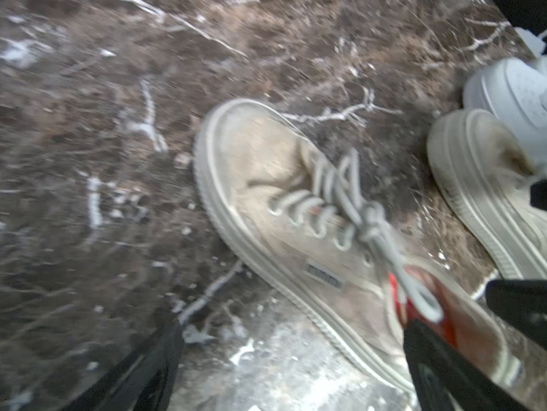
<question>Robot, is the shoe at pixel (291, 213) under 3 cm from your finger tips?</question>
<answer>No.</answer>
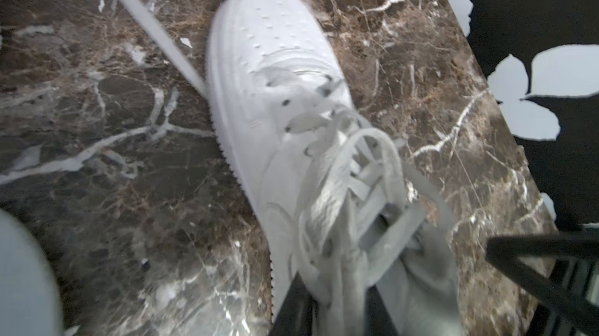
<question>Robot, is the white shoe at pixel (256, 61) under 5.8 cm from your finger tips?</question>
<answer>No.</answer>
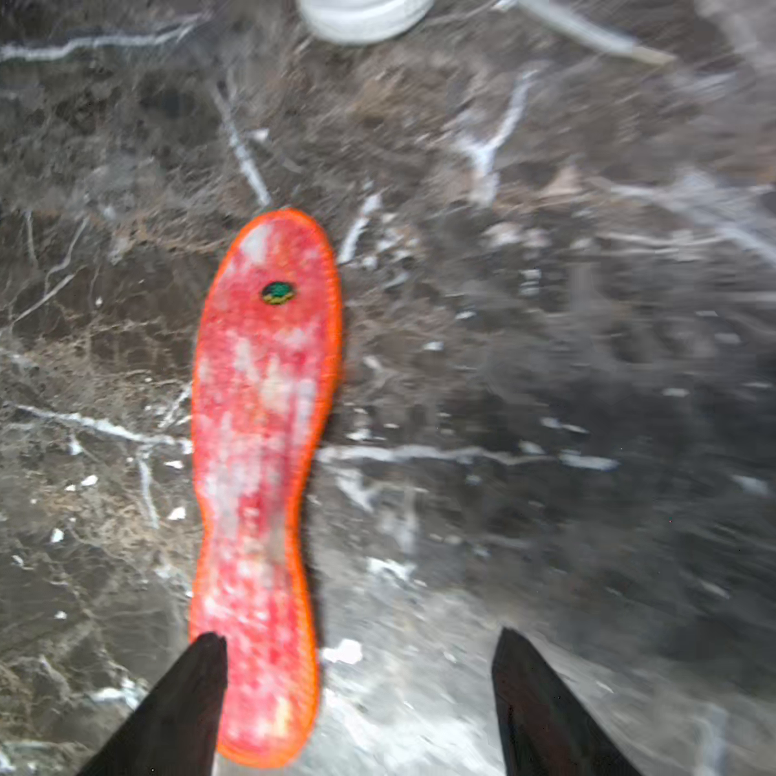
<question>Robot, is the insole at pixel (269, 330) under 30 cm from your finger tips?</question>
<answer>Yes.</answer>
